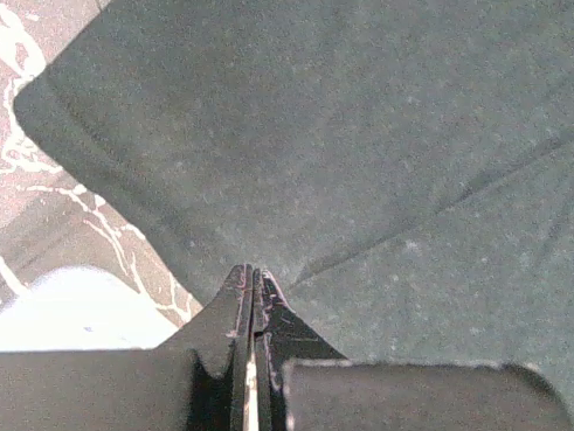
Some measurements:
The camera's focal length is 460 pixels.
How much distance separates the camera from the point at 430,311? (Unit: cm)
Close to 21.9 centimetres.
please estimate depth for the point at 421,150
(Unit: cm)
I'd say 17.5 centimetres.
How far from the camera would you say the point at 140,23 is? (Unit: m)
Estimated at 0.158 metres.
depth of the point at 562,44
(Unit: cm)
Somewhere near 15.4 centimetres.
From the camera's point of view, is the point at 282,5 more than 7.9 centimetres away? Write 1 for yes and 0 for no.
1
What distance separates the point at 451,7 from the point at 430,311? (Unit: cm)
About 13.3 centimetres apart.
